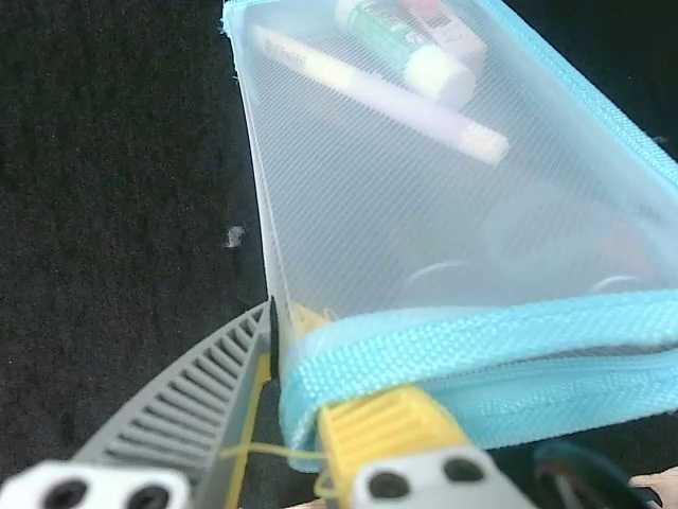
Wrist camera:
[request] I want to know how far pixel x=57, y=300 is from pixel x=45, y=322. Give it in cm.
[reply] Approx. 1.6 centimetres
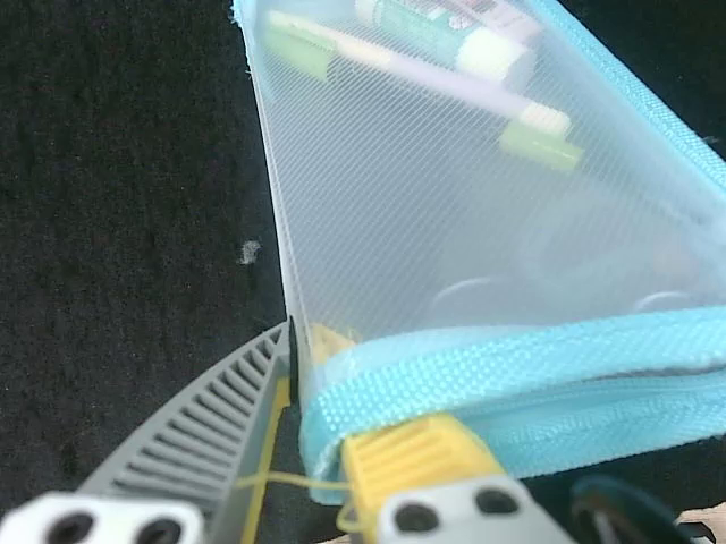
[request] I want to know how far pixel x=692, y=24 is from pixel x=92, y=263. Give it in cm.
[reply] Approx. 33.5 centimetres
